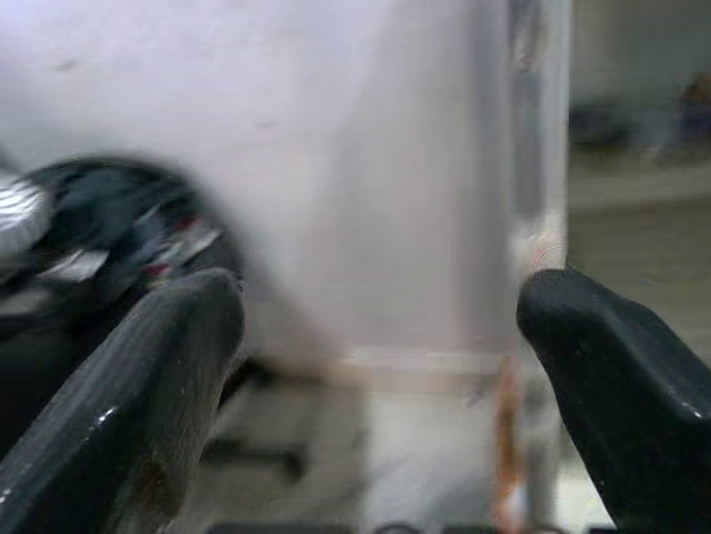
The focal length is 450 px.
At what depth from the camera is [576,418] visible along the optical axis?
0.263 ft

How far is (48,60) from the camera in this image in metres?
0.827

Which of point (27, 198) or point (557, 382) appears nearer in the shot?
point (557, 382)

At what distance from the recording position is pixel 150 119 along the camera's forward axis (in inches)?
33.10

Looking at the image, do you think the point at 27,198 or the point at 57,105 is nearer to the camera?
the point at 27,198

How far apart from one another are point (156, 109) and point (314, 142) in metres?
0.308

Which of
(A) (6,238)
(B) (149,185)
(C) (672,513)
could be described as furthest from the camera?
(B) (149,185)

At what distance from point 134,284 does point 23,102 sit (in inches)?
21.80

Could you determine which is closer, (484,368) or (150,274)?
(150,274)

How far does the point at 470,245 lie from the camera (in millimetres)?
819

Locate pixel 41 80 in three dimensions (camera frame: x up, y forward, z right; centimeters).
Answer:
(35.7, 85.2, -60.1)

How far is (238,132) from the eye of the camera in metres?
0.813

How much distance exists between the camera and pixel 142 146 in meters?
0.876

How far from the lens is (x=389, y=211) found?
2.705 ft

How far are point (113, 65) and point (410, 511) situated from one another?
3.161 ft

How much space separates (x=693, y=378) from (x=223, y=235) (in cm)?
84.6

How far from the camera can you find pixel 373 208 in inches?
32.55

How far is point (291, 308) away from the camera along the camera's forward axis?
39.86 inches

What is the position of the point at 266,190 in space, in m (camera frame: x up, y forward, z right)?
(0.147, 0.858, -0.173)

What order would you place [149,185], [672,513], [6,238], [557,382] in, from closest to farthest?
[672,513] < [557,382] < [6,238] < [149,185]

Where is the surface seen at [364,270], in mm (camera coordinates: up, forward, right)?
(-6, 895, 16)

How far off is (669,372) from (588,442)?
0.074 feet

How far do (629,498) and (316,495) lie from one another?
890mm
